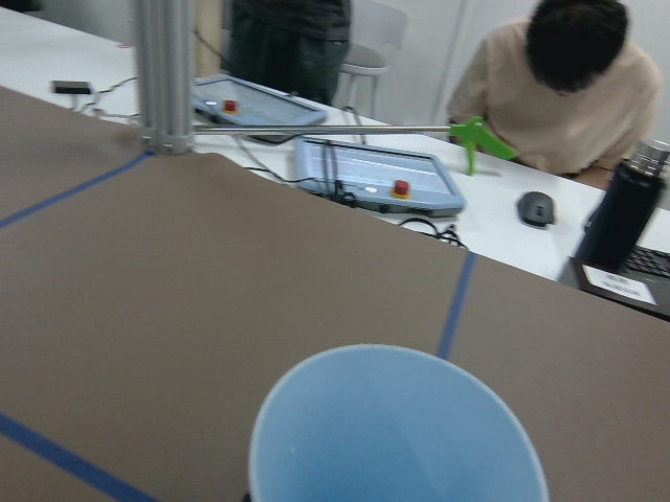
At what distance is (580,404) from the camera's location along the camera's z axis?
39.0 cm

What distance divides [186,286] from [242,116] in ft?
2.165

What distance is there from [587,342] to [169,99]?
52.4 cm

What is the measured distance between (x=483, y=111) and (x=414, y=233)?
863 millimetres

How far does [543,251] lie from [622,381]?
0.418 meters

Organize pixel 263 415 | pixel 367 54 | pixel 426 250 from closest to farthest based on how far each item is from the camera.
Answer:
pixel 263 415 → pixel 426 250 → pixel 367 54

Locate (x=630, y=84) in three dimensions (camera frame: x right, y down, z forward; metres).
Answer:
(0.714, -0.399, 1.162)

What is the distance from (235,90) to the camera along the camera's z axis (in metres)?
1.127

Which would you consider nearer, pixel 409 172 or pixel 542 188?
pixel 409 172

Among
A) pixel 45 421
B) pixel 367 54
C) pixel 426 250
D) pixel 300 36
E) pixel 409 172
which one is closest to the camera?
pixel 45 421

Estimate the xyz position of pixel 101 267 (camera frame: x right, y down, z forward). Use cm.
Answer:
(-20.3, 1.6, 41.9)

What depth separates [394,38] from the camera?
2081mm

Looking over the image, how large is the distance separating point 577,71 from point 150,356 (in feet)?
3.427

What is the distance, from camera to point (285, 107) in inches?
43.31

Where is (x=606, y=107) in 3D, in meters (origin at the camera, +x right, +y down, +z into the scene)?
(0.671, -0.352, 1.191)

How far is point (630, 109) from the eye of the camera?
47.21 inches

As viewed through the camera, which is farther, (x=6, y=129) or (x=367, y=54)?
(x=367, y=54)

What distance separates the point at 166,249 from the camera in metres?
0.458

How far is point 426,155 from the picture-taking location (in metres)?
0.982

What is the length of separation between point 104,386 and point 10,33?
1.286 metres

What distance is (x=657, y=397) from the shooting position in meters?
0.414

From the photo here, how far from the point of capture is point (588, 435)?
0.363m
